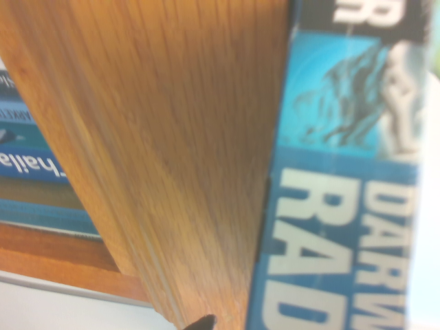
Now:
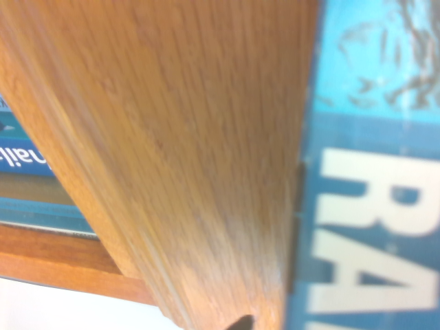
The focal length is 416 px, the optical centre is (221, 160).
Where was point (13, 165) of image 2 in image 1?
[21, 171]
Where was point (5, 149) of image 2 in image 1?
[15, 156]
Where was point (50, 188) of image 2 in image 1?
[55, 192]
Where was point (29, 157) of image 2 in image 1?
[38, 164]
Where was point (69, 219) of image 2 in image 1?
[72, 222]
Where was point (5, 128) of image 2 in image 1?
[17, 137]
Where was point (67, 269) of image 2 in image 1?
[68, 266]
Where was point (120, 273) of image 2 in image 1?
[118, 271]
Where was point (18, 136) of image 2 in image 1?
[28, 145]
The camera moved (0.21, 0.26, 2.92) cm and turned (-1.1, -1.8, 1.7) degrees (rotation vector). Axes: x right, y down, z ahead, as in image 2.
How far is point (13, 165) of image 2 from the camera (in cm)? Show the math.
Same point in image 1: (21, 171)
Lens distortion: small
Corrected for the turn = (21, 171) rotated by (1.1, 1.8, -1.7) degrees = (37, 169)
Shift in x = 37 − 13 = 24 px
Pixels from centre = 37 − 221 = -184 px
Depth = (focal length × move right − pixels from centre × move ahead) / shift = (416 × 0.21 − (-184) × 2.92) / 24 = (87.36 − (-537.28)) / 24 = 624.64 / 24 = 26.0 cm
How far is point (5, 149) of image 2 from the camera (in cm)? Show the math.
Same point in image 1: (15, 156)
Lens distortion: small
Corrected for the turn = (15, 156) rotated by (1.1, 1.8, -1.7) degrees = (31, 154)
Shift in x = 31 − 5 = 26 px
Pixels from centre = 31 − 221 = -190 px
Depth = (focal length × move right − pixels from centre × move ahead) / shift = (416 × 0.21 − (-190) × 2.92) / 26 = (87.36 − (-554.8)) / 26 = 642.16 / 26 = 24.7 cm
